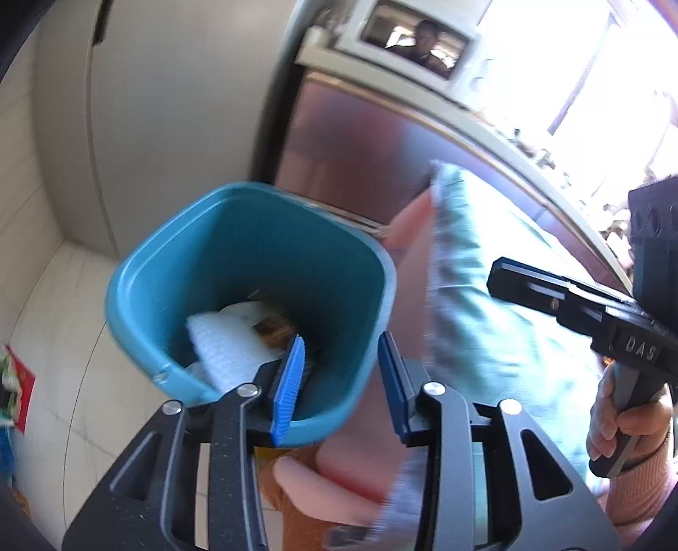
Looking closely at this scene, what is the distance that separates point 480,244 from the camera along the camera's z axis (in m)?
0.21

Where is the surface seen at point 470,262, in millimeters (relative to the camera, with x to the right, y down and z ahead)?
(109, -9, 198)

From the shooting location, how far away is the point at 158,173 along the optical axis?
18.76 inches

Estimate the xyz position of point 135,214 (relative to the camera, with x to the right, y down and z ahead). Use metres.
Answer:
(-0.596, -0.172, 0.567)

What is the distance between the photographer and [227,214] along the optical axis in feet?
0.77

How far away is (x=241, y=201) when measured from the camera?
0.23 meters

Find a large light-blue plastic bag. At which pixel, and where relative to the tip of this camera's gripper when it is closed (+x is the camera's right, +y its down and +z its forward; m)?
(475, 297), offset (0.097, -0.018, 0.039)

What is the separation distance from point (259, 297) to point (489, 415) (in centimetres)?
29.3

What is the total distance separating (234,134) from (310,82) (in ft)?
0.61

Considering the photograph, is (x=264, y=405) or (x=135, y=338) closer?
(x=264, y=405)

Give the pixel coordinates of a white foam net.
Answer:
[220,343]

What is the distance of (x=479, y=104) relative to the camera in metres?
0.56

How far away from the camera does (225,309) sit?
303 mm

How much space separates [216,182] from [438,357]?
1.819ft

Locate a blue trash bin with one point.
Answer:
[140, 271]

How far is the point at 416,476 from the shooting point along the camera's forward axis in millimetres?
95

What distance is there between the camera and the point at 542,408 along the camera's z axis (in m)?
0.12

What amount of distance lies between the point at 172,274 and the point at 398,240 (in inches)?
14.89

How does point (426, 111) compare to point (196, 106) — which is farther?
point (426, 111)

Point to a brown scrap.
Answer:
(276, 329)

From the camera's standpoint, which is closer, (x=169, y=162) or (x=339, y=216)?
(x=169, y=162)
